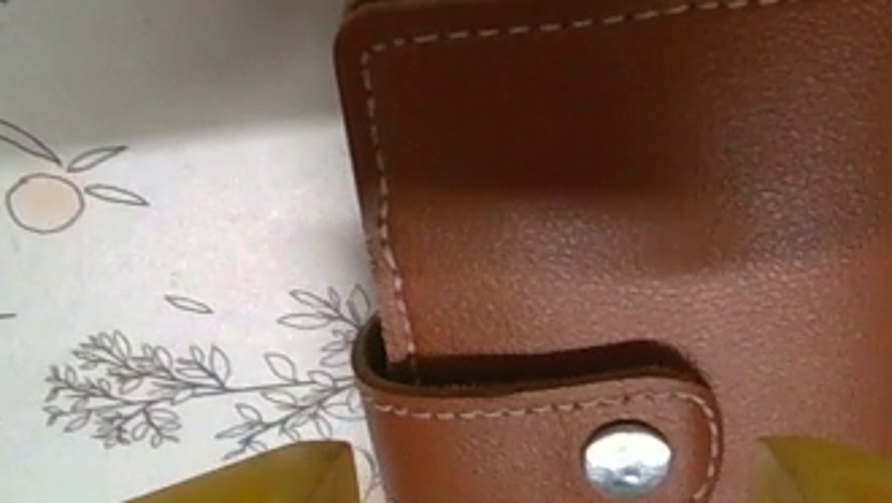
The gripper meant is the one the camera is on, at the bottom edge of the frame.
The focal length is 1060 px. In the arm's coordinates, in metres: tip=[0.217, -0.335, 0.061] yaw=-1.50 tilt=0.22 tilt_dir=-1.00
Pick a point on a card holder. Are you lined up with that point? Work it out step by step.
Card holder: at (669, 177)
Where the gripper would land: (515, 349)
Offset right in the image ≈ 0.015 m
Offset up in the image ≈ 0.020 m
Image right, in the arm's axes = (cos(yaw), sin(yaw)) = (cos(-1.50), sin(-1.50)) = (0.071, -0.997)
Image up, in the arm's axes = (-sin(yaw), cos(yaw)) = (0.997, 0.071)
Move = offset right * image right + offset up * image up = 0.015 * (0.071, -0.997) + 0.020 * (0.997, 0.071) = (0.021, -0.014) m
Goal = tip + move = (0.217, -0.335) + (0.021, -0.014) = (0.238, -0.349) m
Distance to move = sqrt(0.021^2 + (-0.014)^2) = 0.025 m
Lined up (within 0.02 m)? 0.025 >= 0.02, so no
